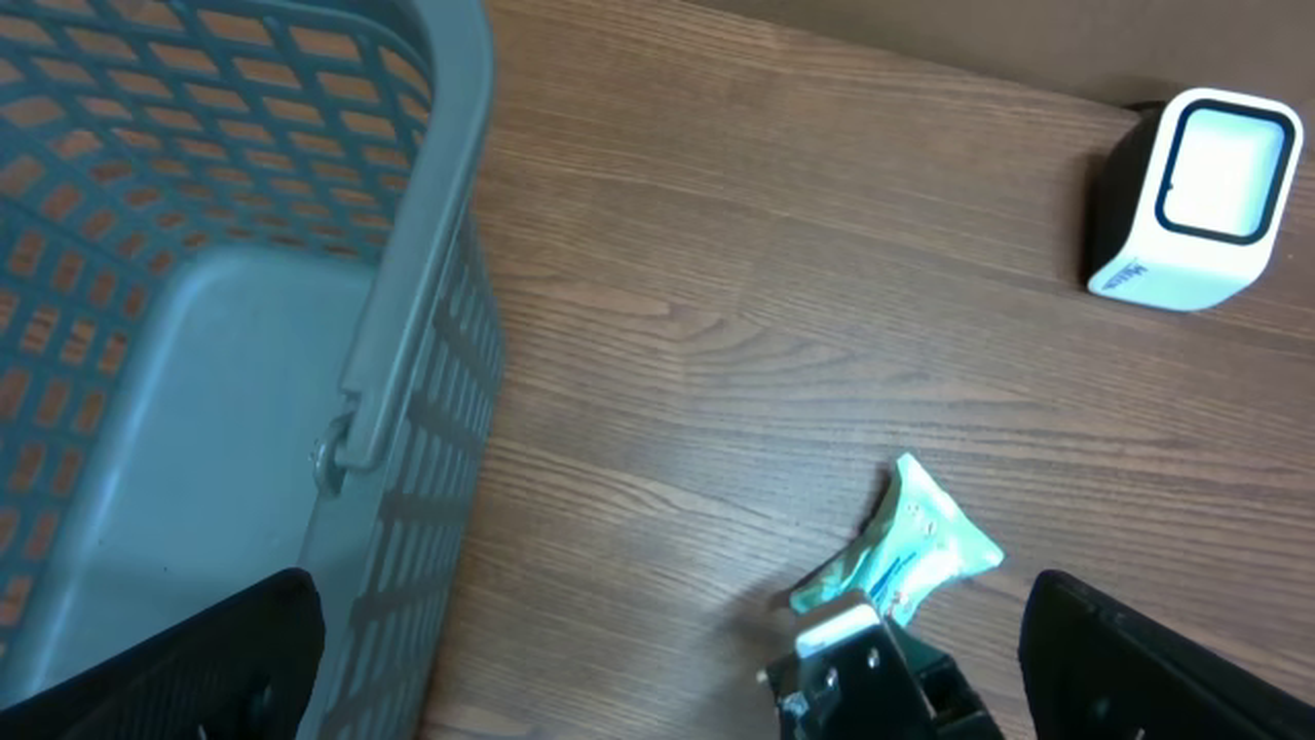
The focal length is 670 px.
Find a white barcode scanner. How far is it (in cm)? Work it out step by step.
Position in the image: (1194, 183)
Edges: (1163, 307), (1217, 91)
Apparent span = √((1217 - 1163)² + (307 - 91)²) = 223 px
Real span ≈ 14.1 cm
Distance from the camera = focal length · real span / apparent span = 670 · 14.1 / 223 = 42.4 cm
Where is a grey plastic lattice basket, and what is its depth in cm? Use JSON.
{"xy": [253, 338], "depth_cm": 45.5}
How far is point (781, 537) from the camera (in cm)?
43.8
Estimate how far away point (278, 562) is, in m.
0.420
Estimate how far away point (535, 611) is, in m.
0.424
